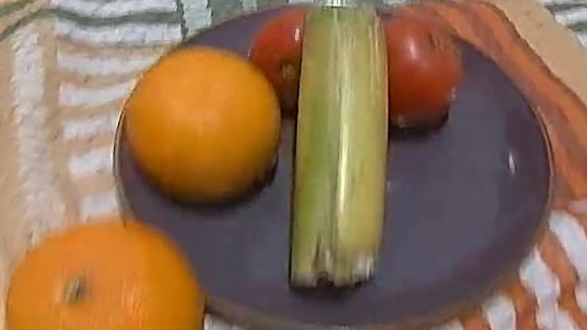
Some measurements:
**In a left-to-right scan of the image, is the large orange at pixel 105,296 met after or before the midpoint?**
before

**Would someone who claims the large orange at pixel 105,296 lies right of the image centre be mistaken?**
yes

